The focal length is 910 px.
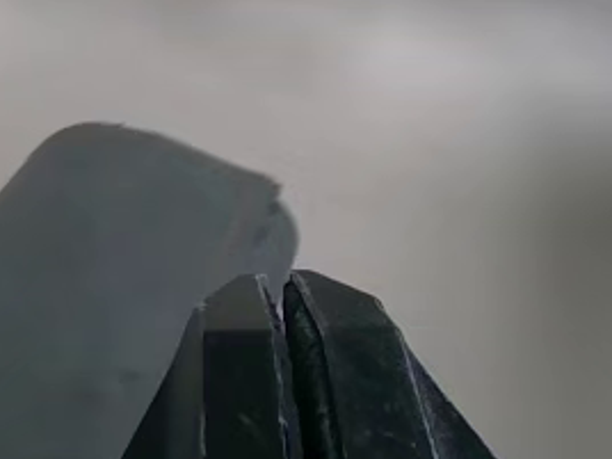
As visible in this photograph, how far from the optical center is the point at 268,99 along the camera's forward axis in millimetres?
267

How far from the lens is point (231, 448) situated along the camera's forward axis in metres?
0.065

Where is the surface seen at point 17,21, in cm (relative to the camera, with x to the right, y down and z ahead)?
(-8.9, -6.4, 26.7)

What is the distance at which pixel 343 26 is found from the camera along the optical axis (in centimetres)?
32.1

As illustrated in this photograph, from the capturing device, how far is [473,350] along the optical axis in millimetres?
207

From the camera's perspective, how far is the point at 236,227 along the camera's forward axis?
209 millimetres

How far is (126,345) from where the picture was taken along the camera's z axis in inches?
6.40

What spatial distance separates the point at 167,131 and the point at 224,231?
0.047 meters

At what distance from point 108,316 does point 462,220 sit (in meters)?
0.112

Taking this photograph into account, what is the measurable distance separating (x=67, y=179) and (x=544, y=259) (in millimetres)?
125

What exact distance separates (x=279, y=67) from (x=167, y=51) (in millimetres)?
36

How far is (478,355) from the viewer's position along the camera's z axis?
0.677 feet

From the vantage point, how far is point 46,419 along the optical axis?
0.146m

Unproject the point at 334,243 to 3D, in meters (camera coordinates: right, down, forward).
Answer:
(0.006, 0.003, 0.221)

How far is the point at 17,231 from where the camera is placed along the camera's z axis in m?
0.188

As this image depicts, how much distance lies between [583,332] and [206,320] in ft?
0.536

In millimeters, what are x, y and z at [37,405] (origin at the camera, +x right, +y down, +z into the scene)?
(-46, 30, 148)
